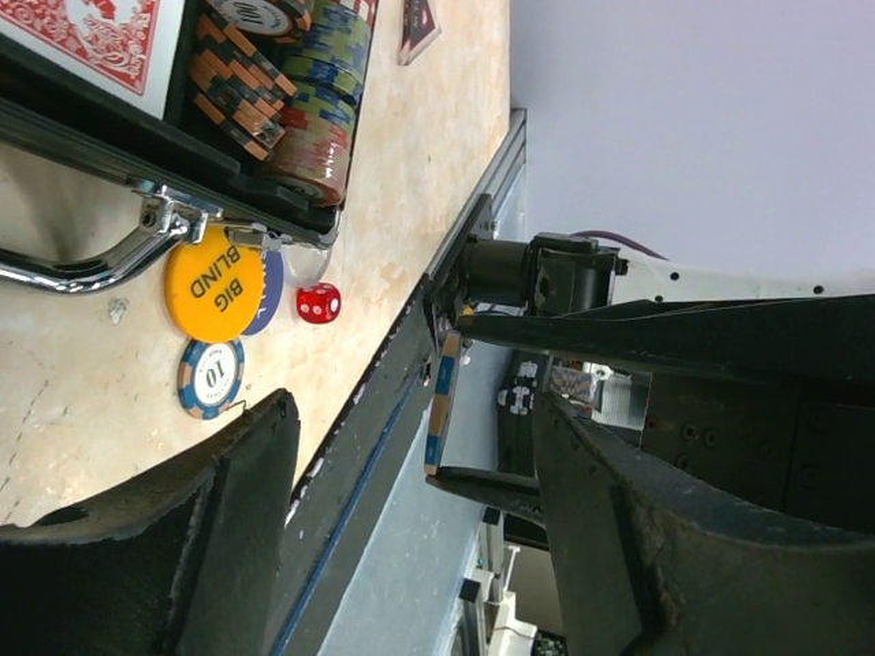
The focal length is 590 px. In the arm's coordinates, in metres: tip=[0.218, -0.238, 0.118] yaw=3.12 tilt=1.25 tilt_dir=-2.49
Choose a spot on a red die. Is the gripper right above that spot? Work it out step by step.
Red die: at (317, 299)
Where the gripper would land: (96, 354)
Offset right in the image ≈ 0.128 m
Offset up in the image ≈ -0.004 m
Image right, in the arm's axes = (cos(yaw), sin(yaw)) = (cos(3.12), sin(3.12)) = (-1.000, 0.022)
Image up, in the arm's axes = (-sin(yaw), cos(yaw)) = (-0.022, -1.000)
Move = offset right * image right + offset up * image up = 0.128 * (-1.000, 0.022) + (-0.004) * (-0.022, -1.000) = (-0.128, 0.007) m
New position = tip + move = (0.218, -0.238) + (-0.128, 0.007) = (0.090, -0.231) m
Distance to move = sqrt((-0.128)^2 + 0.007^2) = 0.128 m
Lined up (within 0.02 m)? 0.128 >= 0.02, so no
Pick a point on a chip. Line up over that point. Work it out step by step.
Chip: at (213, 361)
Where the gripper would land: (96, 354)
Offset right in the image ≈ 0.055 m
Offset up in the image ≈ -0.018 m
Image right, in the arm's axes = (cos(yaw), sin(yaw)) = (cos(3.12), sin(3.12)) = (-1.000, 0.022)
Image up, in the arm's axes = (-sin(yaw), cos(yaw)) = (-0.022, -1.000)
Move = offset right * image right + offset up * image up = 0.055 * (-1.000, 0.022) + (-0.018) * (-0.022, -1.000) = (-0.055, 0.019) m
New position = tip + move = (0.218, -0.238) + (-0.055, 0.019) = (0.163, -0.219) m
Distance to move = sqrt((-0.055)^2 + 0.019^2) = 0.058 m
Lined up before the move (within 0.02 m)? 0.058 >= 0.02, so no
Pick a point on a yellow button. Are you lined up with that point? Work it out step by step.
Yellow button: at (213, 276)
Where the gripper would land: (96, 354)
Offset right in the image ≈ 0.053 m
Offset up in the image ≈ 0.019 m
Image right, in the arm's axes = (cos(yaw), sin(yaw)) = (cos(3.12), sin(3.12)) = (-1.000, 0.022)
Image up, in the arm's axes = (-sin(yaw), cos(yaw)) = (-0.022, -1.000)
Move = offset right * image right + offset up * image up = 0.053 * (-1.000, 0.022) + 0.019 * (-0.022, -1.000) = (-0.053, -0.018) m
New position = tip + move = (0.218, -0.238) + (-0.053, -0.018) = (0.165, -0.256) m
Distance to move = sqrt((-0.053)^2 + (-0.018)^2) = 0.056 m
Lined up (within 0.02 m)? 0.056 >= 0.02, so no
